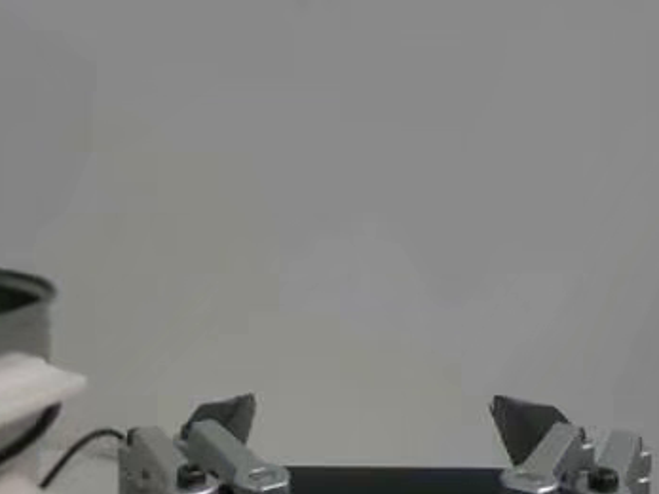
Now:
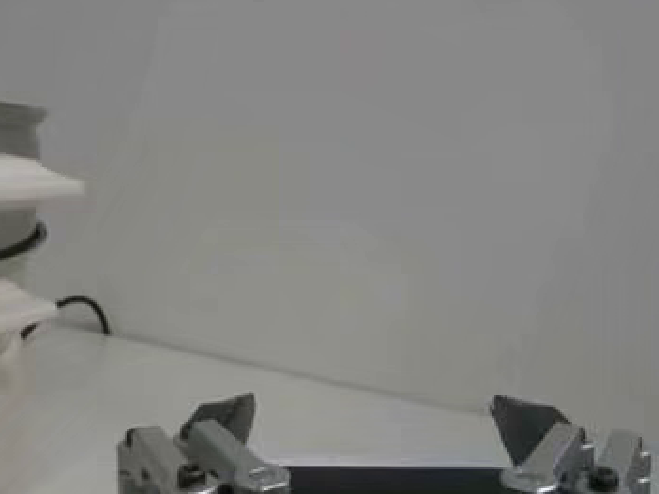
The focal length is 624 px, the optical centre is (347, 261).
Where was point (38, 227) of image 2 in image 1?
[50, 407]
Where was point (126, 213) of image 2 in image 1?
[147, 340]
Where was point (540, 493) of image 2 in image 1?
on the gripper
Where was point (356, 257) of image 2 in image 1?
[374, 377]
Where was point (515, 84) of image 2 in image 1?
[519, 200]
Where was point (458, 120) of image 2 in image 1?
[466, 238]
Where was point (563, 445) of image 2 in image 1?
on the gripper
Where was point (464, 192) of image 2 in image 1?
[477, 309]
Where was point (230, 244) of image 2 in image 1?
[249, 367]
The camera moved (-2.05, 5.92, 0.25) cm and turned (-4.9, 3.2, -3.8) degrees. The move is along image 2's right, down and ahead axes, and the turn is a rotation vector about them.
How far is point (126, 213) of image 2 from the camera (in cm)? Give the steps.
In image 1: (147, 340)
Lens distortion: small
With the camera's turn undone = (147, 340) rotated by (4.9, -3.2, 3.8) degrees = (106, 273)
Disparity in y = 273 - 213 = 60 px
Pixels from centre = 273 - 261 = 12 px
Depth = (focal length * move down - pixels from centre * move ahead) / disparity = (624 * 5.92 - 12 * 0.25) / 60 = (3694.08 - 3) / 60 = 3691.08 / 60 = 61.5 cm
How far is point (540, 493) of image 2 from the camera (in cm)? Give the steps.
In image 1: it moves with the camera, so can't triangulate
Depth ~ 14.6 cm
